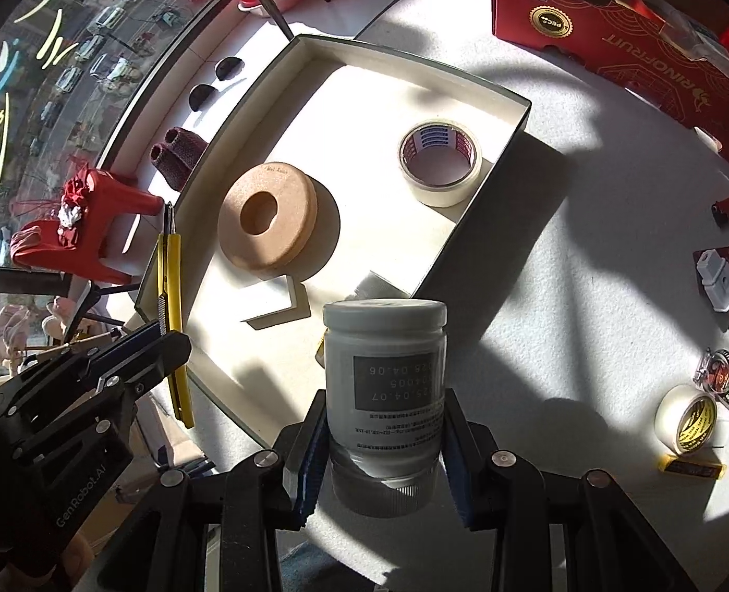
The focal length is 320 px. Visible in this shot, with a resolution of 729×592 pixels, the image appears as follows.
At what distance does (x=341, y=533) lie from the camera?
0.210 metres

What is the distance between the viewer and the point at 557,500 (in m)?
0.058

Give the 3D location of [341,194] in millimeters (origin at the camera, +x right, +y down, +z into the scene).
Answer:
(-17, -72, 220)

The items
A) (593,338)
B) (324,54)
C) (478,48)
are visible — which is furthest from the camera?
(324,54)

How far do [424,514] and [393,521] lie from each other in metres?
0.025

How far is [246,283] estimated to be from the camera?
0.239 metres

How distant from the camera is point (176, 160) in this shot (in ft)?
3.001

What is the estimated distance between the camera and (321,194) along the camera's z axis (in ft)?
0.735

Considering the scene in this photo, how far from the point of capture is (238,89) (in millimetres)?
719

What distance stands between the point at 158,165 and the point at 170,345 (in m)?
1.116

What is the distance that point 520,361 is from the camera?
18.5cm

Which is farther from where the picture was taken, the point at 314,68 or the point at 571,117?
the point at 314,68

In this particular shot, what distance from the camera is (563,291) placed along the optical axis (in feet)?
0.589

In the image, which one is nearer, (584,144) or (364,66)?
(584,144)

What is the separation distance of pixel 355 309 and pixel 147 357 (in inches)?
4.32

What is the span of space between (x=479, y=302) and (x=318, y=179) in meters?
0.144

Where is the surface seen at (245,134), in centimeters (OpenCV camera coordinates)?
(-10.7, -14.4, 24.7)

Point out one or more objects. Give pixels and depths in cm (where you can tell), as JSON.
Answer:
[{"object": "white adapter", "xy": [719, 282]}, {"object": "tape roll", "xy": [690, 418]}, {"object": "large white jar", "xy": [385, 371], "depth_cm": 8.2}]
